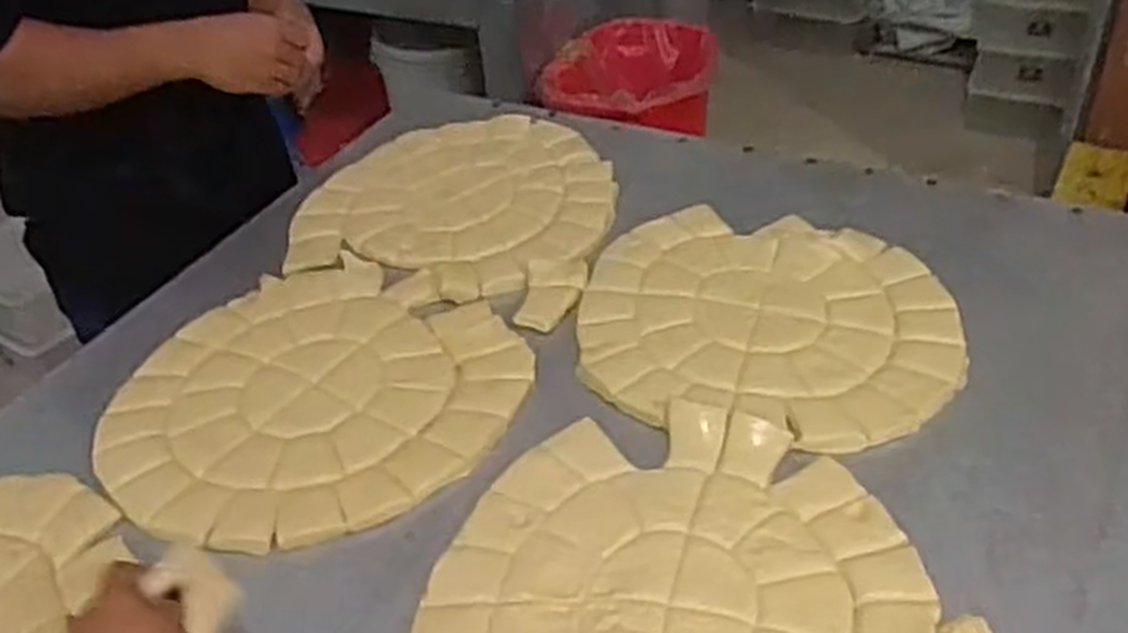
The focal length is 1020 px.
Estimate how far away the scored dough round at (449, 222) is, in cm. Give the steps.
Endpoints: (315, 188), (599, 243)
Actual size ~ 29.1 cm
Apparent size = sqrt((599 - 315)**2 + (243 - 188)**2) = 289 px
Depth = focal length * actual size / apparent size = 1020 * 29.1 / 289 = 102.7 cm
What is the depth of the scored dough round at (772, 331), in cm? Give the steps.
Endpoints: (578, 303), (969, 367)
Actual size ~ 32.7 cm
Apparent size = sqrt((969 - 578)**2 + (367 - 303)**2) = 396 px
Depth = focal length * actual size / apparent size = 1020 * 32.7 / 396 = 84.2 cm
